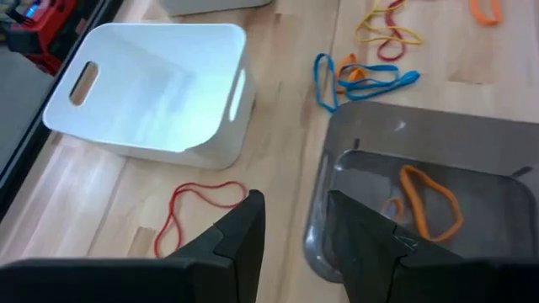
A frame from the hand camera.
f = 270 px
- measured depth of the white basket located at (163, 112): 0.347 meters.
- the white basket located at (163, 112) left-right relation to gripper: Left.
